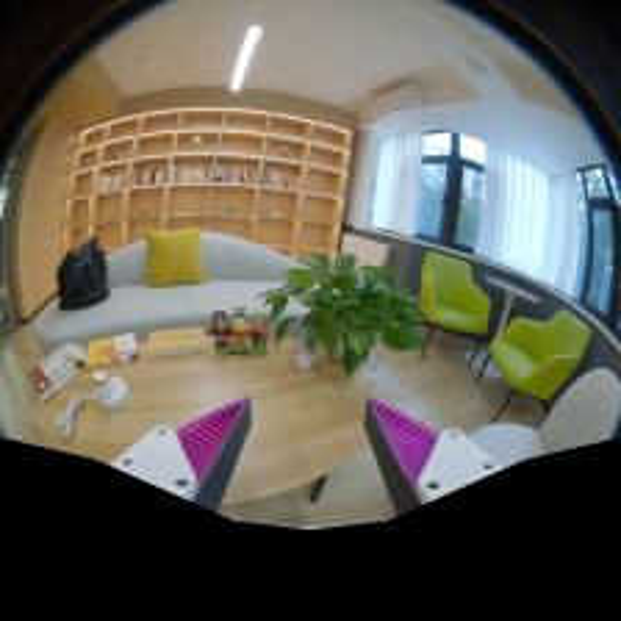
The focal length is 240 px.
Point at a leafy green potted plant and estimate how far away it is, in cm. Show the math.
Location: (353, 306)
Endpoints: (310, 348), (393, 274)
Apparent span = sqrt((393 - 310)**2 + (348 - 274)**2) = 111 px
Physical span ~ 30.1 cm
Distance = focal length * physical span / apparent span = 240 * 30.1 / 111 = 65.1 cm
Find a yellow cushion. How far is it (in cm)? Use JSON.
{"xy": [176, 256], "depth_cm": 132.7}
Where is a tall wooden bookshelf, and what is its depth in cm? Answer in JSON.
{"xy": [275, 181], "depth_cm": 276.4}
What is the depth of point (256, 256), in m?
1.673
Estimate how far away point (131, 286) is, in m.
1.222
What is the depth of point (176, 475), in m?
0.063
